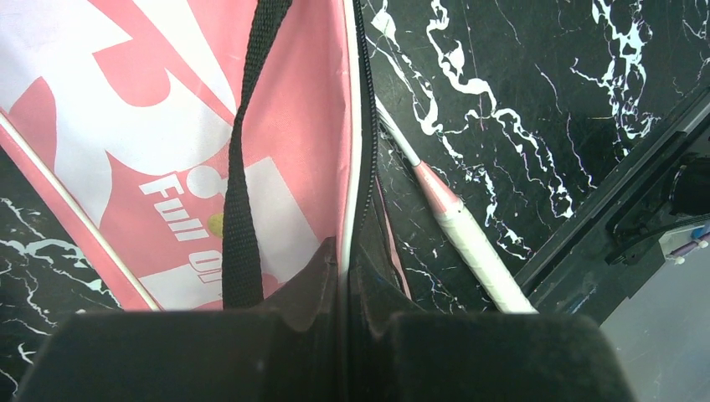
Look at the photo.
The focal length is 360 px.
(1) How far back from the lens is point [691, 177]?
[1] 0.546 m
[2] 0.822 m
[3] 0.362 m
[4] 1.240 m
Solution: [3] 0.362 m
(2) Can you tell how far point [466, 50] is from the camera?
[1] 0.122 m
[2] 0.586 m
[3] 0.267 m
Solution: [3] 0.267 m
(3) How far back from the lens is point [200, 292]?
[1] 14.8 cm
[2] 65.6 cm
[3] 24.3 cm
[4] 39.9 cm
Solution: [3] 24.3 cm
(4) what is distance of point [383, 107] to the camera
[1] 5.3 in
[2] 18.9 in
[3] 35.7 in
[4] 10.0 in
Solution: [4] 10.0 in
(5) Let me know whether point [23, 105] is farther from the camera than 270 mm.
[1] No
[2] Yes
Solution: [1] No
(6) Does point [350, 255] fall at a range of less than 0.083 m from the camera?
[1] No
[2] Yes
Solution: [1] No
